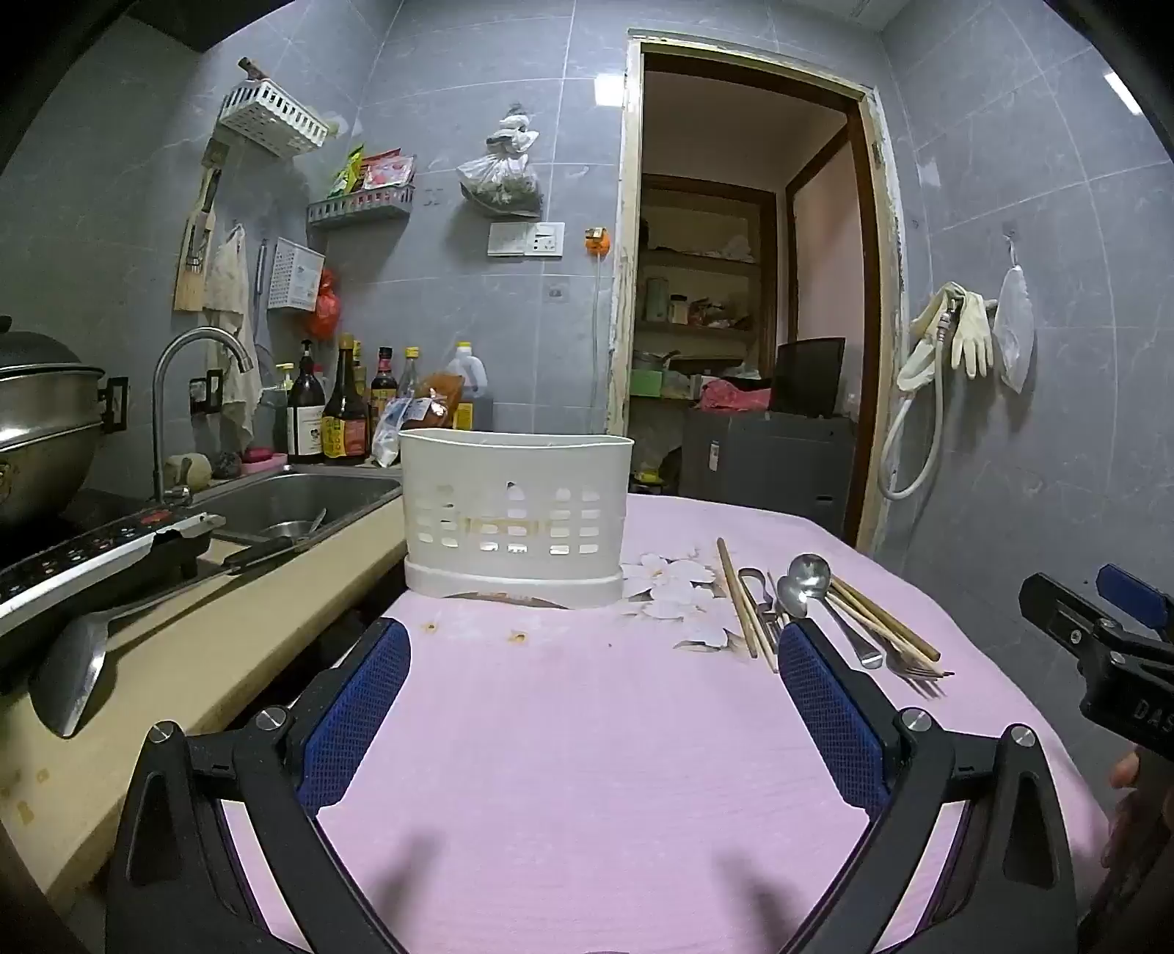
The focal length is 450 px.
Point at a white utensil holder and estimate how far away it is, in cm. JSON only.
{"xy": [518, 514], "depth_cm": 32.9}
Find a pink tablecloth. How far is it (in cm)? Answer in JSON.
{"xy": [588, 771], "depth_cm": 17.9}
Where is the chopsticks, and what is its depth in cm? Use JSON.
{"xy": [745, 606], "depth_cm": 35.8}
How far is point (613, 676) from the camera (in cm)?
25.7
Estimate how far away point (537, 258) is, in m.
0.907
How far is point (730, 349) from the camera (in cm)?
217.4
